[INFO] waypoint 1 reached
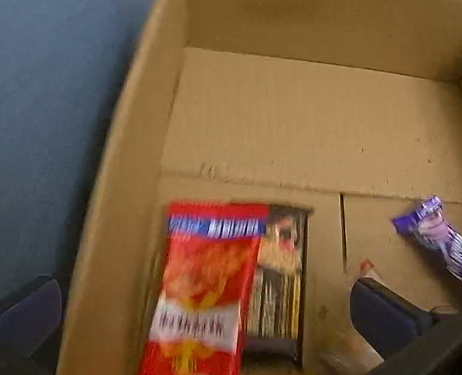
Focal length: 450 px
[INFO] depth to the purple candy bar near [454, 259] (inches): 10.7
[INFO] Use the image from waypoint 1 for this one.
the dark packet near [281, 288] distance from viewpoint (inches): 10.3
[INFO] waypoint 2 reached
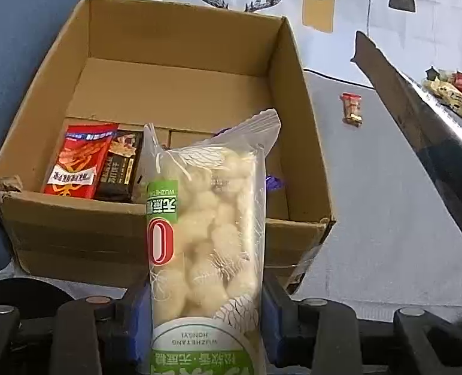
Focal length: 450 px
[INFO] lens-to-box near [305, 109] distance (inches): 18.0
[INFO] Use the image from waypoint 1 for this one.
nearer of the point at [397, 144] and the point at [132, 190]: point at [132, 190]
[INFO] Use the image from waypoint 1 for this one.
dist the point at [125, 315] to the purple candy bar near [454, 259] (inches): 8.4
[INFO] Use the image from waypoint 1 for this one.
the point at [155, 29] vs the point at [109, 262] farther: point at [155, 29]
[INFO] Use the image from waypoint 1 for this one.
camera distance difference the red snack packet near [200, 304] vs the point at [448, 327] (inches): 6.5
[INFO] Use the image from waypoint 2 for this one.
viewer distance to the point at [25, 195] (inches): 12.6
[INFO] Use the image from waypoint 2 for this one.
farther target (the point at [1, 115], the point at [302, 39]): point at [302, 39]
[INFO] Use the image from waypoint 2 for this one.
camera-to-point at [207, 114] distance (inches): 22.4
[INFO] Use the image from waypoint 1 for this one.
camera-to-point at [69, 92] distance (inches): 9.1
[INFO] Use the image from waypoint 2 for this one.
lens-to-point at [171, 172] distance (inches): 5.6
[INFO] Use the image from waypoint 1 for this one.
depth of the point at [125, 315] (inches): 9.0
